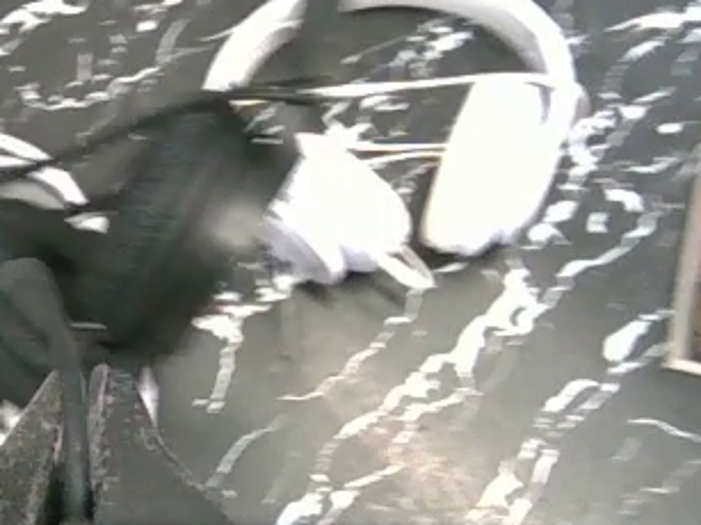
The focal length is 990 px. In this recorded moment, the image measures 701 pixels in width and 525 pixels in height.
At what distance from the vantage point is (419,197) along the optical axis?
1.849ft

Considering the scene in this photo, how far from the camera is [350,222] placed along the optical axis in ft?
1.60

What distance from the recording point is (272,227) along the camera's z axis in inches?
19.60

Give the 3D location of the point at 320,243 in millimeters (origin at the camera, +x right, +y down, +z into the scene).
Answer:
(-16, -9, 489)

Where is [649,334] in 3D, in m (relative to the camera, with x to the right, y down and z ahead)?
(0.149, 0.037, 0.552)

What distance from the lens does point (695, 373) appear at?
54.2 centimetres

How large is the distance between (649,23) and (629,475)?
0.824ft

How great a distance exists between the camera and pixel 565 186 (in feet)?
1.87

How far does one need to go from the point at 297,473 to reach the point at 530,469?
0.12 meters

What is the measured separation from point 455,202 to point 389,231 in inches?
1.37

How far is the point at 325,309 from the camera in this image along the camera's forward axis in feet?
1.78

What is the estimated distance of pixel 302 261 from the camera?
1.693 ft

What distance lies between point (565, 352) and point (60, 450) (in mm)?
466

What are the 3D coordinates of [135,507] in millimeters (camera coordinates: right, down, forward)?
(-19, 22, 87)

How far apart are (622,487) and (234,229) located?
1.137ft

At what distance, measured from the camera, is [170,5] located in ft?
1.93

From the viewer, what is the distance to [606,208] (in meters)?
0.57

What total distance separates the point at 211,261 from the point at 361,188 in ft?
0.82
